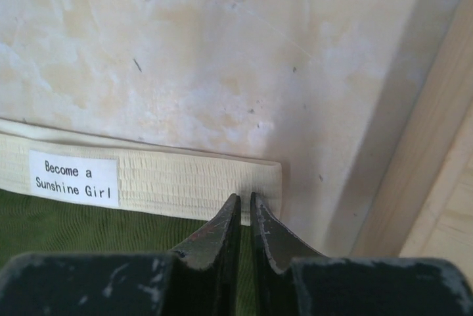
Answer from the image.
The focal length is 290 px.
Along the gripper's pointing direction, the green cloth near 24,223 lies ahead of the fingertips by 0.01 meters.
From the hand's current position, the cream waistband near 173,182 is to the left.
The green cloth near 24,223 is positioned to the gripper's left.
